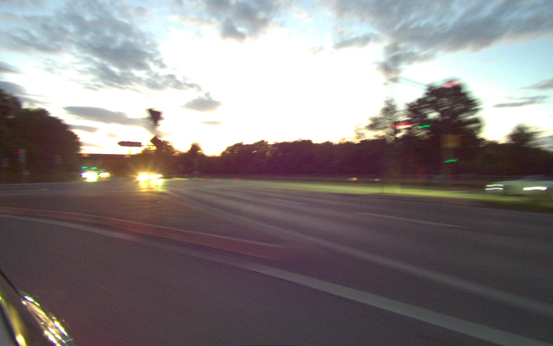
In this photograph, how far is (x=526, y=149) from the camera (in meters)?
31.9

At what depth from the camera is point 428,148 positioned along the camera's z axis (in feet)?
109

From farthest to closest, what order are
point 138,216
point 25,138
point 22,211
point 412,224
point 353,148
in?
1. point 25,138
2. point 353,148
3. point 22,211
4. point 138,216
5. point 412,224

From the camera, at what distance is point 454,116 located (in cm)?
2871

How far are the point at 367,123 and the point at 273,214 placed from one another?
40.6 m

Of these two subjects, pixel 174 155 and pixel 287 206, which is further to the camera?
pixel 174 155

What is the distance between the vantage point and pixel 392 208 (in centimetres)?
977

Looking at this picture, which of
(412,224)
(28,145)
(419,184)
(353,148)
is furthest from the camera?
(28,145)

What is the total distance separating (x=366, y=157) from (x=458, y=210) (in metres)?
33.1

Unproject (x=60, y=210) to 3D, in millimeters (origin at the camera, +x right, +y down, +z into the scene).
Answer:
(-7218, 1282, 9789)

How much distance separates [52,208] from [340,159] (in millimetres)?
37610

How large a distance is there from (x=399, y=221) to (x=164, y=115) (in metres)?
6.97

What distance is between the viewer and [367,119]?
45896mm

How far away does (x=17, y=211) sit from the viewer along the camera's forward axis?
33.7ft

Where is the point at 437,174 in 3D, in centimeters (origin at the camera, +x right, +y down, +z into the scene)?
(1861, 28, 3234)

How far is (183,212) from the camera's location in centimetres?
877

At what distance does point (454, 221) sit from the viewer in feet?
24.2

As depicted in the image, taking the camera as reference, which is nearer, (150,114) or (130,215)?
(150,114)

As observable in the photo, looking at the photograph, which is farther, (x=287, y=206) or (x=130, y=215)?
(x=287, y=206)

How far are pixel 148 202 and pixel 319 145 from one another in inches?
1564

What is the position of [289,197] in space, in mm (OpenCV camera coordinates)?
(936, 1306, 15133)

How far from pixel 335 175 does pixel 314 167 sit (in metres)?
6.00

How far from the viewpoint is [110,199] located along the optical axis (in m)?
13.8
